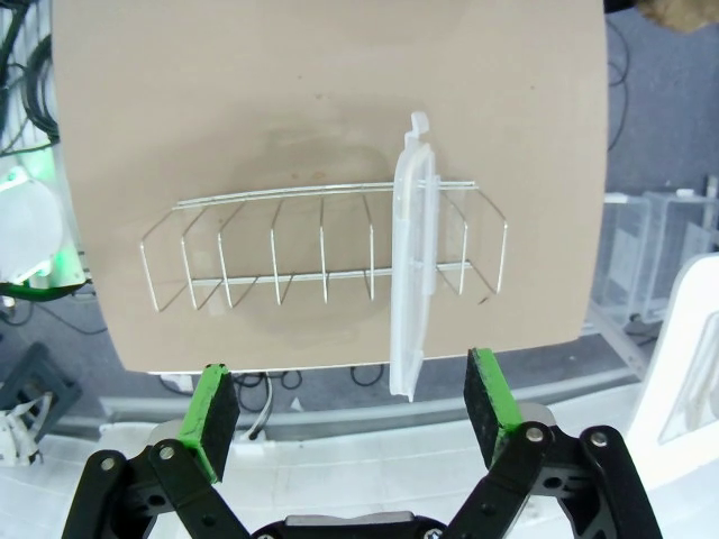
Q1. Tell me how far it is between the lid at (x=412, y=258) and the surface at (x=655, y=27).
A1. 1605 mm.

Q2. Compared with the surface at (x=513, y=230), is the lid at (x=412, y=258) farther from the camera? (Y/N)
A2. N.

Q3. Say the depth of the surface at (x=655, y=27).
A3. 1020 mm.

